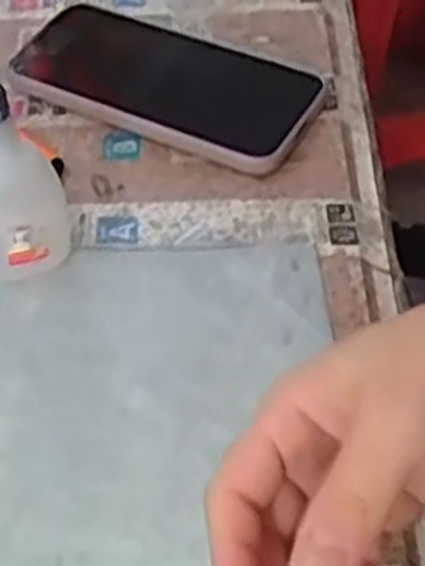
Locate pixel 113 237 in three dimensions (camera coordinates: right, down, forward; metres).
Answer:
(-0.048, -0.022, 0.436)

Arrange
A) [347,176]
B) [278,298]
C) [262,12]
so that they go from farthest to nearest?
[262,12]
[347,176]
[278,298]

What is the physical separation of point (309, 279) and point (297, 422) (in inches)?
6.33

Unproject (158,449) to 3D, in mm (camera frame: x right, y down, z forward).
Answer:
(-21, 67, 357)

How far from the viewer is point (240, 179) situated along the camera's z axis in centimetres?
45.8

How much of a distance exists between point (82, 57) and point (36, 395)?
0.702 feet

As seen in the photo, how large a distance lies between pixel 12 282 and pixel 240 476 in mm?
195

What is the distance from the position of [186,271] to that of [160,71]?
0.453 feet

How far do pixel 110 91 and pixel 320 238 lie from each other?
0.143 meters

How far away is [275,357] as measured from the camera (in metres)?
0.386

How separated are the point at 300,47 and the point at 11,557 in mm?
341

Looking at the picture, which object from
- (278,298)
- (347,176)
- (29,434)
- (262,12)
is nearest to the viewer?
(29,434)

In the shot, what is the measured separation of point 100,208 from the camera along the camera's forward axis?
0.448m

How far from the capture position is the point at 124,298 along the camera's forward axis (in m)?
0.411

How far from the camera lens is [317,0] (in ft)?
1.856

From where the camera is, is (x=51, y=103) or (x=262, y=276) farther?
(x=51, y=103)

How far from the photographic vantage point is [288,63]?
523mm

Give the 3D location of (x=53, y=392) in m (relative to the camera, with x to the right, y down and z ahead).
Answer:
(-0.068, 0.046, 0.375)

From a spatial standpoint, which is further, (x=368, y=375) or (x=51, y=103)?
(x=51, y=103)

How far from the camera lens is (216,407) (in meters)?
0.369

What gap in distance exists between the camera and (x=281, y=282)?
41.2 cm

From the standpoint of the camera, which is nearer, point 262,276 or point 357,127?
point 262,276

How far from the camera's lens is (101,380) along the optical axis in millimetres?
380
